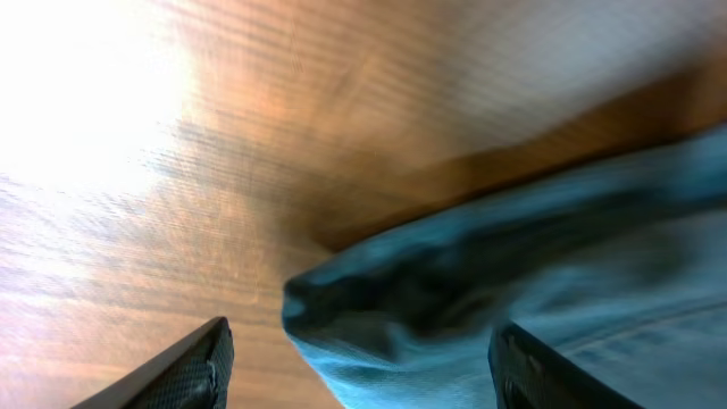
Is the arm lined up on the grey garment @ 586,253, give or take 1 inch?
No

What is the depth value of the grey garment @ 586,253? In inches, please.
Maybe 5 inches.

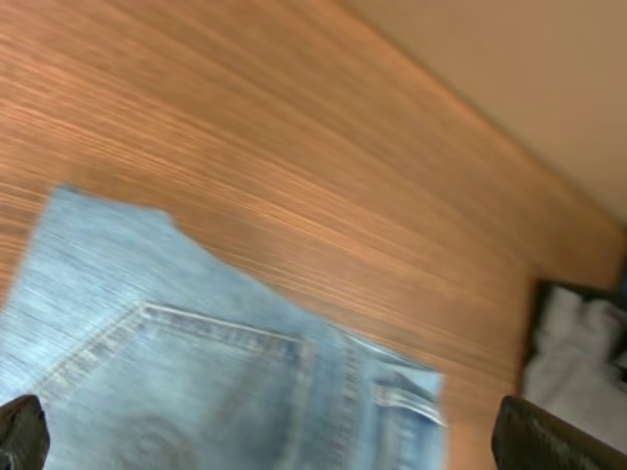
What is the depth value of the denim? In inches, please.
Maybe 11 inches.

